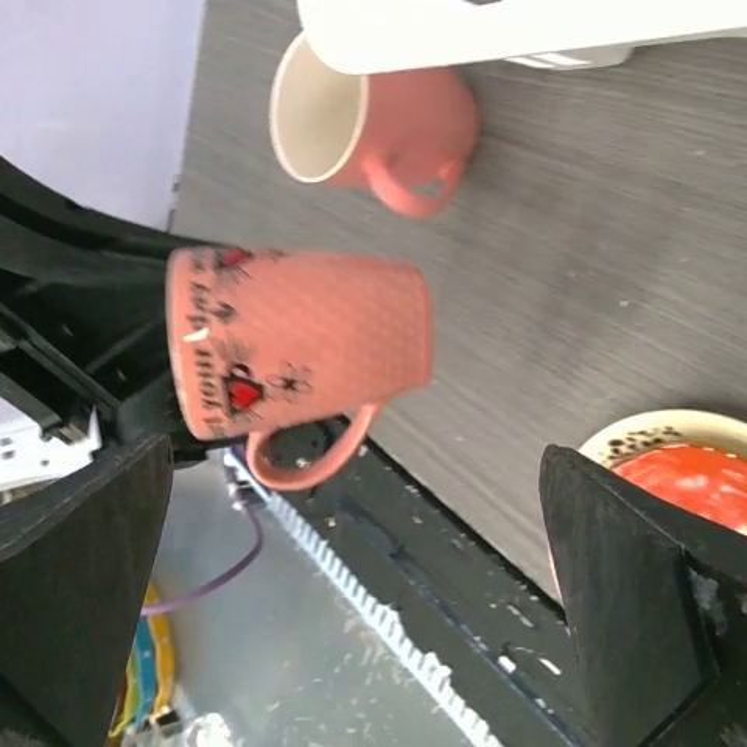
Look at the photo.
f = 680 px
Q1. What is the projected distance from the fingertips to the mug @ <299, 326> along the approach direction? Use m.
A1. 0.072 metres.

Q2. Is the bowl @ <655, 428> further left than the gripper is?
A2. No.

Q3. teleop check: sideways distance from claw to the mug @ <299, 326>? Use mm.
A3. Left: 19 millimetres.

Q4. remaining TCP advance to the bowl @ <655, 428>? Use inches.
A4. 4.1 inches.

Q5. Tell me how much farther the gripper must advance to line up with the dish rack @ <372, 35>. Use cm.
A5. 18.1 centimetres.

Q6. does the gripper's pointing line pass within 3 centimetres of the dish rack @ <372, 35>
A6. Yes.

